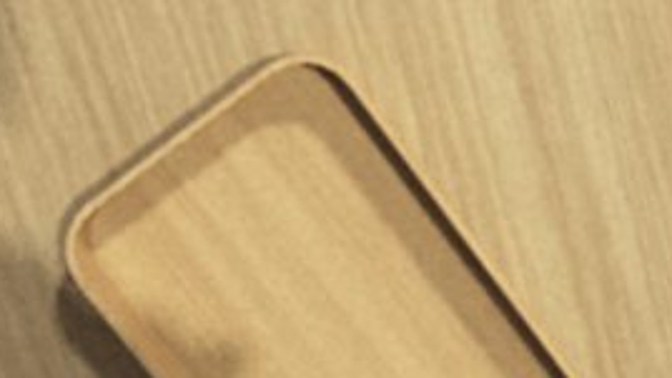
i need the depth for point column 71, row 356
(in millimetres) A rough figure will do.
289 mm.
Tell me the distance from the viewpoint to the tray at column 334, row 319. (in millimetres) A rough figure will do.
283 mm.
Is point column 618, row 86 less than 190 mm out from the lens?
No.
